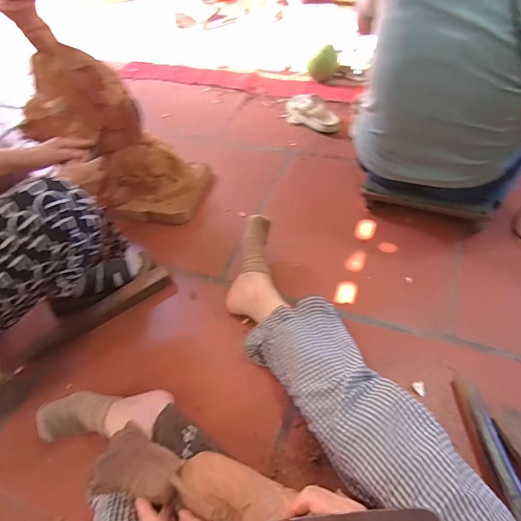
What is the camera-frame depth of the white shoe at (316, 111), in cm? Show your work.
Edges: (286, 104), (341, 121)
Physical size across the view ~ 19.2 cm
Size in pixels = sqrt((341 - 286)**2 + (121 - 104)**2) = 58 px
Focal length ~ 370 px
Depth = focal length * physical size / size in pixels = 370 * 19.2 / 58 = 122.5 cm
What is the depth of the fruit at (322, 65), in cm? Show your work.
Edges: (324, 45), (324, 82)
Physical size across the view ~ 13.6 cm
Size in pixels = 82 - 45 = 37 px
Depth = focal length * physical size / size in pixels = 370 * 13.6 / 37 = 136.0 cm
